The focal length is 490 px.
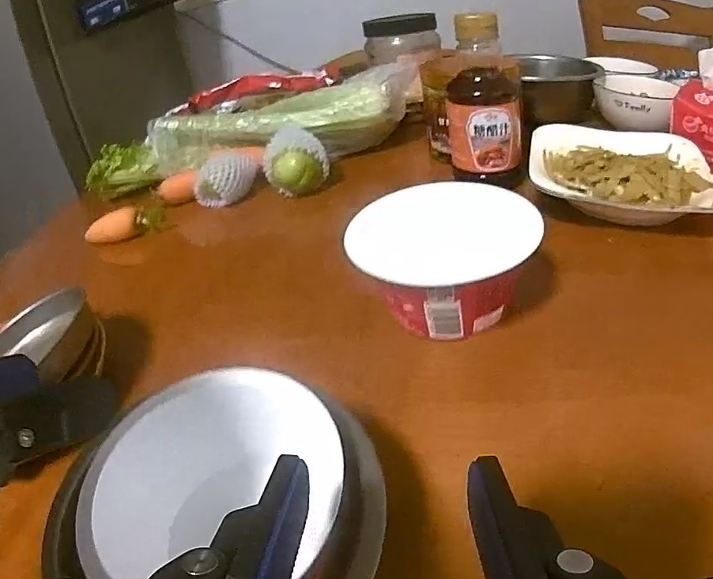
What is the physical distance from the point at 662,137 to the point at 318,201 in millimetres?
332

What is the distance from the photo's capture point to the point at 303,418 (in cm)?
17.5

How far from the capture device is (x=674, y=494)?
163mm

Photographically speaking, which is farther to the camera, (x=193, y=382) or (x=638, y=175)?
(x=638, y=175)

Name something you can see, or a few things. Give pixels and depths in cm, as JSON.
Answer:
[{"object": "white bowl", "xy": [213, 474], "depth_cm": 18.8}, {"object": "round wooden table", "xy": [639, 403], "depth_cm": 20.5}, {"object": "grey metal bowl", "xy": [355, 561], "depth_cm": 13.3}]

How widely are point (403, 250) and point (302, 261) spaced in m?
0.108

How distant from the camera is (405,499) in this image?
194mm

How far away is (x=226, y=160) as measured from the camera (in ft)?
1.523

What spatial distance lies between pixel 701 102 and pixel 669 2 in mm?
916

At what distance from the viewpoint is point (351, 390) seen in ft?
0.825

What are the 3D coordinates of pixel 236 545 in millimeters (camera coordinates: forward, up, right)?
(80, -47, -23)

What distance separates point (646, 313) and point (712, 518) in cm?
13.5

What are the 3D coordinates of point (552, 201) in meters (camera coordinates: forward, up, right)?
(0.372, 0.075, 0.158)

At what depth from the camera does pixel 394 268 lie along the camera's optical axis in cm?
24.6

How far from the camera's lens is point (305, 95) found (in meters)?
0.505

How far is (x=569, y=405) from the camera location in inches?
8.46

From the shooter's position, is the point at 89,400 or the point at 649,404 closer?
the point at 89,400

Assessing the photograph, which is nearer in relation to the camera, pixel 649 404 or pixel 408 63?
pixel 649 404
